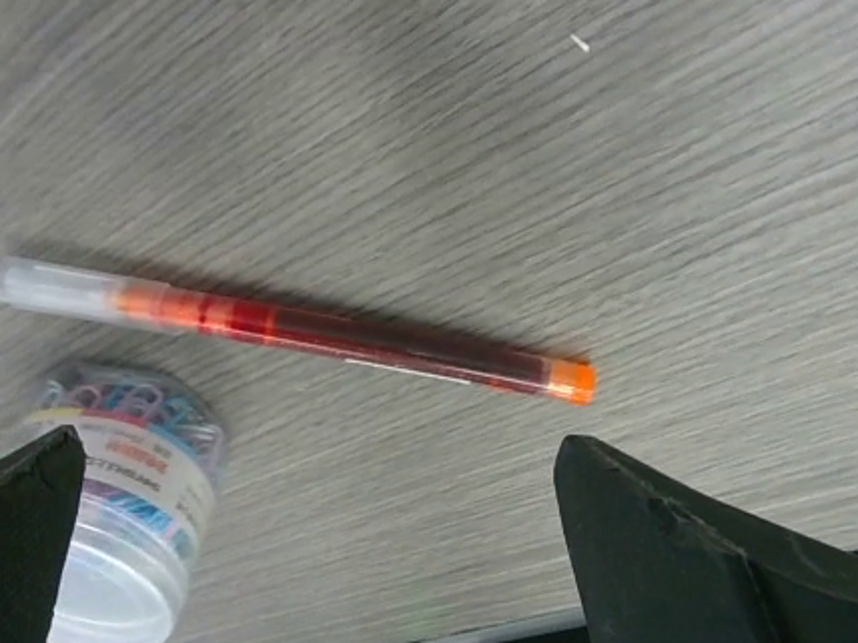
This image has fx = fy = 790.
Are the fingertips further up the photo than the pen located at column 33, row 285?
no
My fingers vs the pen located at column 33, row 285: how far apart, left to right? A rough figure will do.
left: 3 inches
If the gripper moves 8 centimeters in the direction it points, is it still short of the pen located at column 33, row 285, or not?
no
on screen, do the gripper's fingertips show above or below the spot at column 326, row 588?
above
